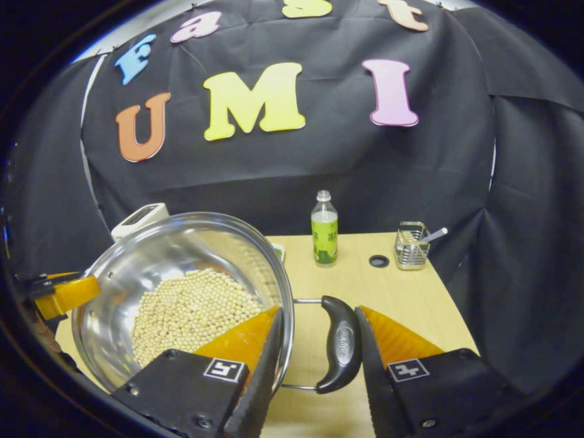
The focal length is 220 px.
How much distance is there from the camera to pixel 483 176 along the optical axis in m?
0.575

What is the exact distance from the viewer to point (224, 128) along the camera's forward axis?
2.227 feet

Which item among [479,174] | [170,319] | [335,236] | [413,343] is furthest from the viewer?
[479,174]

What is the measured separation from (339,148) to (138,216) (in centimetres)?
71.9

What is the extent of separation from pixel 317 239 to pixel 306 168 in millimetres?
328

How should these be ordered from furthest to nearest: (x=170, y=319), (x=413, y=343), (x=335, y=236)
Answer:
(x=335, y=236), (x=170, y=319), (x=413, y=343)

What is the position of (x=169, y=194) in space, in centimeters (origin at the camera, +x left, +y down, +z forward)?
(50.9, -11.6, 77.9)

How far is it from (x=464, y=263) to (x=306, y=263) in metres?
0.809

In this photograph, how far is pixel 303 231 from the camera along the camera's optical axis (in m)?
0.818

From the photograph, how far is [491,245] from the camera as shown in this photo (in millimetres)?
566

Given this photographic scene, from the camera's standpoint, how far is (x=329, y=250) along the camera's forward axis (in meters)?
0.510

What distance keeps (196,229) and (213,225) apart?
0.029 metres

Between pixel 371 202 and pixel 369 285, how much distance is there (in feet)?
1.278

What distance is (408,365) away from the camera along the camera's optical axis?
0.187 feet

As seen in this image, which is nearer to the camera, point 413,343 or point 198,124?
point 413,343

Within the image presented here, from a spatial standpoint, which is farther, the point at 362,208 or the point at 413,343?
the point at 362,208

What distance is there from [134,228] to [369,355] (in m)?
0.648

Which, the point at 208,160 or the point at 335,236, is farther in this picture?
the point at 208,160

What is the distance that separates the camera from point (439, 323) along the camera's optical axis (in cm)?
30.5

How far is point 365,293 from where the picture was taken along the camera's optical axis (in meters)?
0.429

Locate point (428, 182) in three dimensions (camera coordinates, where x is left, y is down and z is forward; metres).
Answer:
(-0.492, -0.157, 0.658)

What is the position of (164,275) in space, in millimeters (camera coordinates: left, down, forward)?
(179, 84, 249)

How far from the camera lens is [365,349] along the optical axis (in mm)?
88
